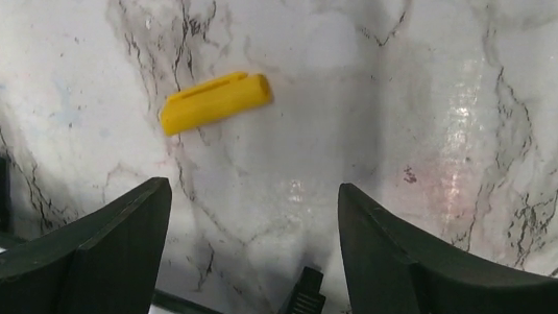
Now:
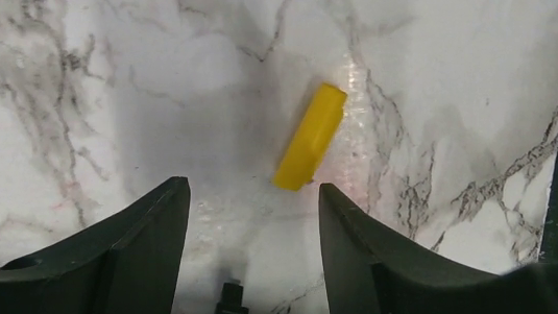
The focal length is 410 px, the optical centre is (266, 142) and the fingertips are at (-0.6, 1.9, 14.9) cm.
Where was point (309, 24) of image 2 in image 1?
[440, 10]
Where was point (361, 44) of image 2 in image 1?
[498, 37]
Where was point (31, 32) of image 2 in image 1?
out of view
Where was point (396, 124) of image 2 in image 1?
[525, 133]
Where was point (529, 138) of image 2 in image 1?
out of view
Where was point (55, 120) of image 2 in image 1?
[171, 81]
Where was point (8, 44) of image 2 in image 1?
[140, 5]
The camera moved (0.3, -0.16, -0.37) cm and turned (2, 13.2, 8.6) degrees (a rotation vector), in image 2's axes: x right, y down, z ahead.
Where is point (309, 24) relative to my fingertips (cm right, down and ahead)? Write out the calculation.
In image 1: (440, 10)
Lens distortion: small
Without the rotation = (440, 10) rotated by (-2, -13.2, -8.6) degrees = (317, 17)
Shift in x = 317 − 309 = 8 px, too small to triangulate
Estimated depth ≈ 14.6 cm
Right of the camera = (x − centre x) × depth / focal length = (309 − 266) × 14.6 / 410 = 1.5 cm
Down from the camera = (y − centre y) × depth / focal length = (24 − 142) × 14.6 / 410 = -4.2 cm
Offset = (right, down, depth) − fingertips = (1.5, -4.2, 14.6) − (-0.6, 1.9, 14.9) = (2.1, -6.1, -0.3) cm
Between the fingers? no
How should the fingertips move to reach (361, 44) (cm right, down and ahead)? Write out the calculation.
In image 1: (498, 37)
Lens distortion: small
Without the rotation = (498, 37) rotated by (-2, -13.2, -8.6) degrees = (370, 37)
Shift in x = 370 − 361 = 9 px, too small to triangulate
Estimated depth ≈ 14.9 cm
Right of the camera = (x − centre x) × depth / focal length = (361 − 266) × 14.9 / 410 = 3.5 cm
Down from the camera = (y − centre y) × depth / focal length = (44 − 142) × 14.9 / 410 = -3.6 cm
Offset = (right, down, depth) − fingertips = (3.5, -3.6, 14.9) − (-0.6, 1.9, 14.9) = (4.1, -5.5, 0.0) cm
Between the fingers? no
